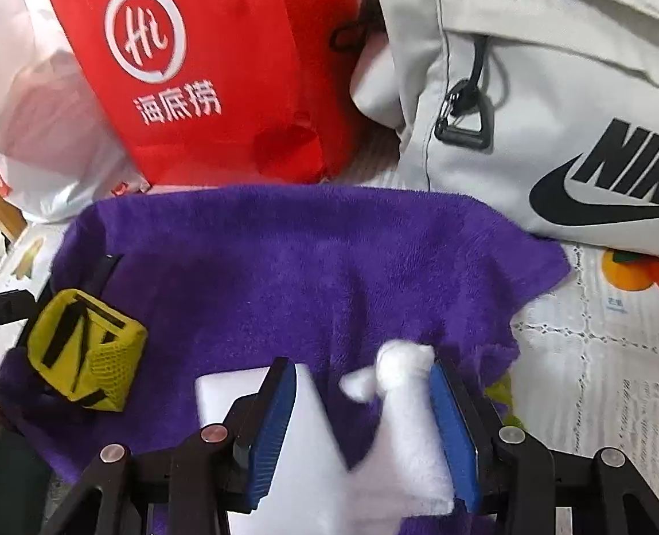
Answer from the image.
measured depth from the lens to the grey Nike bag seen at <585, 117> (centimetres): 13.0
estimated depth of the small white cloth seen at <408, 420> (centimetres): 11.4
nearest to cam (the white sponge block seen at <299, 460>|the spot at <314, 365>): white sponge block seen at <299, 460>
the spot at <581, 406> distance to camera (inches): 5.4
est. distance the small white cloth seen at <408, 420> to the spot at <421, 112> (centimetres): 16.7
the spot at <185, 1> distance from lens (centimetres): 15.9
